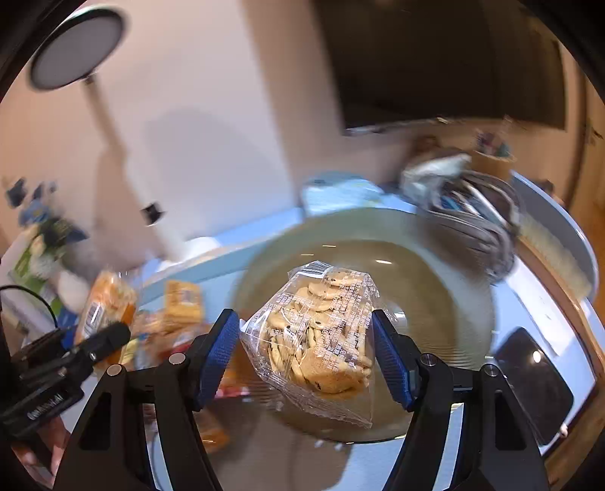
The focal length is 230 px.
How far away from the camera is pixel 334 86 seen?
0.256m

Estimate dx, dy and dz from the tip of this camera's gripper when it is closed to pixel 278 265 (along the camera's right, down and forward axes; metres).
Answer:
(-0.026, -0.021, 0.146)

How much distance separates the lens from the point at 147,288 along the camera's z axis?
37.5 centimetres

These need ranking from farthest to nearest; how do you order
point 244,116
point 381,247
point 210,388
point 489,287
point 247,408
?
1. point 244,116
2. point 381,247
3. point 247,408
4. point 489,287
5. point 210,388

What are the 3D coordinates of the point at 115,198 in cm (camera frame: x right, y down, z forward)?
(-39.8, -11.6, 37.5)

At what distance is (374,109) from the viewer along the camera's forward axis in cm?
27.8

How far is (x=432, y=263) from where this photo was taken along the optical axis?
25.4cm

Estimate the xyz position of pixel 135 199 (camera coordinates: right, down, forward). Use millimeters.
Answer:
(-346, -110, 392)

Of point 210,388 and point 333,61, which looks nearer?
point 210,388

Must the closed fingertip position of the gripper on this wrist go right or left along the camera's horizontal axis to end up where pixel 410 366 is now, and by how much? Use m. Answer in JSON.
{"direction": "right", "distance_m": 0.038}

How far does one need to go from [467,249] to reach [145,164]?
1.743 feet

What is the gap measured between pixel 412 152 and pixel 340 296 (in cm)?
44.3

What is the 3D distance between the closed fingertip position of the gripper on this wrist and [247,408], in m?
0.169

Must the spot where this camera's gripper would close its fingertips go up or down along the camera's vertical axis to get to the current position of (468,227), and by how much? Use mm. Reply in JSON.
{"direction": "up", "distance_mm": 67}

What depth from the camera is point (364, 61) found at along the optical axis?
22.8 centimetres

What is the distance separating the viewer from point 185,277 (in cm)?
36.5

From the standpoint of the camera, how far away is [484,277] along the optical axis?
0.179 meters

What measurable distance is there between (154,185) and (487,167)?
24.12 inches

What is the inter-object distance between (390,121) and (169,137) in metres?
0.374

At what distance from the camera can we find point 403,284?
0.871 feet

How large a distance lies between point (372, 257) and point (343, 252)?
3.9cm

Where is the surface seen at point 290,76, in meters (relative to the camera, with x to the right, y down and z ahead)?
(-0.016, -0.298, 0.310)

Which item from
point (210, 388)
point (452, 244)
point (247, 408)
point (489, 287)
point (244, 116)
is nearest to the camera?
point (210, 388)

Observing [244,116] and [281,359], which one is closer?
[281,359]

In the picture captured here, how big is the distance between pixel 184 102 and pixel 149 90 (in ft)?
0.253

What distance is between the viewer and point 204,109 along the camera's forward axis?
32.0cm

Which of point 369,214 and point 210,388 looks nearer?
point 210,388
